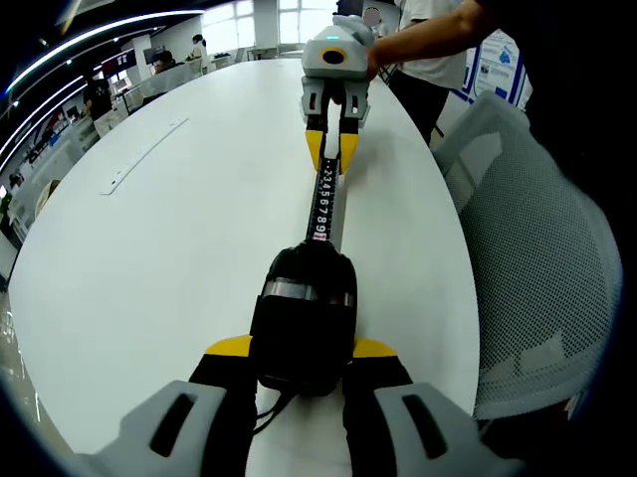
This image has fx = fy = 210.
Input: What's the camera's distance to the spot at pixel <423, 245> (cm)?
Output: 20.6 cm
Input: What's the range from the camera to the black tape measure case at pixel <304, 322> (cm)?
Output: 8.8 cm
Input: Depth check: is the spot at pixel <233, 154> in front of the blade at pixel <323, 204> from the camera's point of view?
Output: no
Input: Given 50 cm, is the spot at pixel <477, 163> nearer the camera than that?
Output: no
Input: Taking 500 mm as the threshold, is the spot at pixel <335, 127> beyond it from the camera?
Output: no
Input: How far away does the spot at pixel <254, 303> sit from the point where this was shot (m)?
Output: 0.168 m
